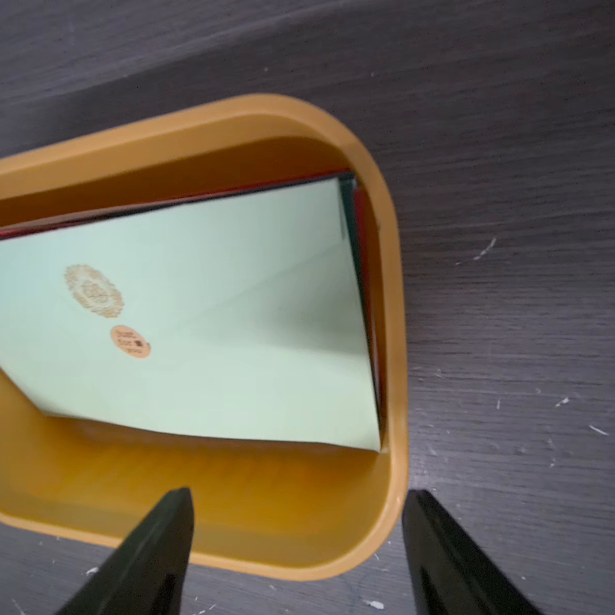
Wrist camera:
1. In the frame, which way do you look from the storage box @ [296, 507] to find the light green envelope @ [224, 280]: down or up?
up
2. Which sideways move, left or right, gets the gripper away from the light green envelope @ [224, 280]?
right
